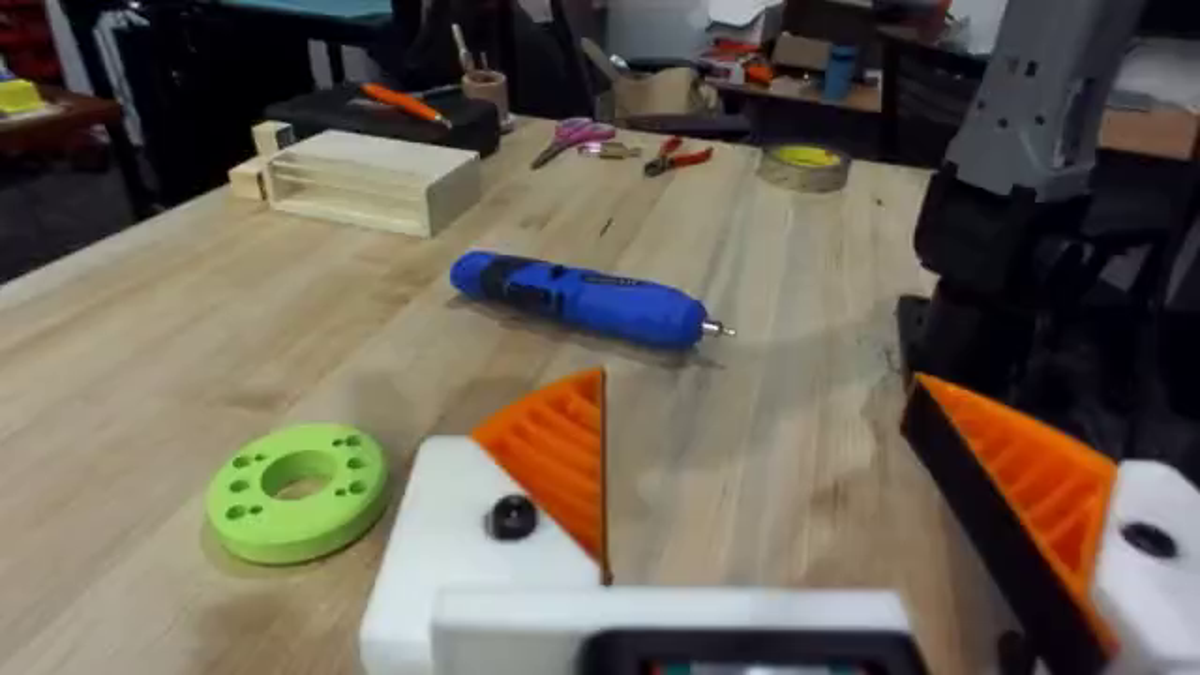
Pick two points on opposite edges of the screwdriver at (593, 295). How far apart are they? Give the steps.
Physical size ≈ 4.3 cm
Endpoints: (585, 329), (600, 273)
Size in pixels = √((600 − 585)² + (329 − 273)²) = 58 px
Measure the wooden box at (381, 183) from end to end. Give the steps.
Physical size ≈ 20.7 cm
Endpoints: (268, 164), (477, 199)
Size in pixels = √((477 − 268)² + (199 − 164)²) = 212 px
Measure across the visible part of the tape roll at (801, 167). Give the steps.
Physical size ≈ 10.2 cm
Endpoints: (760, 168), (848, 168)
Size in pixels = 848 − 760 = 88 px
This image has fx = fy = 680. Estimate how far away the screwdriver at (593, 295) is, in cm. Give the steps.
Depth = focal length × physical size ÷ size in pixels = 680 × 4.3 ÷ 58 = 50.4 cm
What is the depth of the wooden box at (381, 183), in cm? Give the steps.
Depth = focal length × physical size ÷ size in pixels = 680 × 20.7 ÷ 212 = 66.4 cm
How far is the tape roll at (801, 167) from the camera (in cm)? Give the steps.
Depth = focal length × physical size ÷ size in pixels = 680 × 10.2 ÷ 88 = 78.8 cm
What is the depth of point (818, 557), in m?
0.353
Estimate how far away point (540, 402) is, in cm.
17.4
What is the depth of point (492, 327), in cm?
52.6
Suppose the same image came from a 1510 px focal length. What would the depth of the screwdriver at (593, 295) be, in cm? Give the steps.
Depth = focal length × physical size ÷ size in pixels = 1510 × 4.3 ÷ 58 = 111.9 cm
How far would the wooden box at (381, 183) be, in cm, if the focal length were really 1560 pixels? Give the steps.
Depth = focal length × physical size ÷ size in pixels = 1560 × 20.7 ÷ 212 = 152.3 cm
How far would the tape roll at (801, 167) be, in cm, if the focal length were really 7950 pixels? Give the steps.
Depth = focal length × physical size ÷ size in pixels = 7950 × 10.2 ÷ 88 = 921.5 cm
